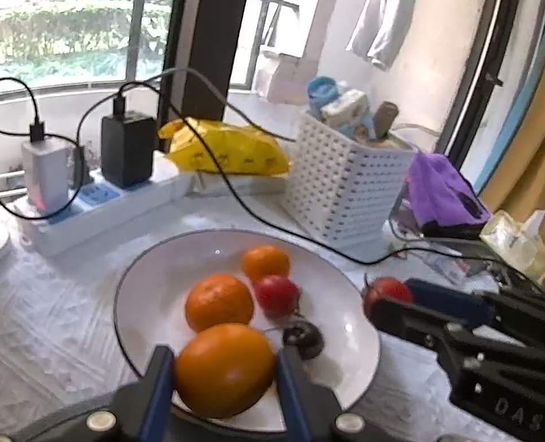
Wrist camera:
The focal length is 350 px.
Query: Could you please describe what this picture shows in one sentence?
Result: A robot gripper reaches over a white plate with orange and red fruits on a table, with a power strip, a yellow packet and a white basket behind it near a window.
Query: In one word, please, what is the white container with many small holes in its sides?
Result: Basket
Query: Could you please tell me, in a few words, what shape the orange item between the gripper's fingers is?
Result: Round, like a ball
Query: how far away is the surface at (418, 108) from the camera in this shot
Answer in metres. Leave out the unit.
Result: 1.715
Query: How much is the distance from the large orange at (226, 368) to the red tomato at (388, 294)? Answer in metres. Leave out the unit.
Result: 0.105
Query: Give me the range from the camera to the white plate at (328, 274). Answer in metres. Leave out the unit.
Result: 0.276
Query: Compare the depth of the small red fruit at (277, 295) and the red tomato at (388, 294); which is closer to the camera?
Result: red tomato
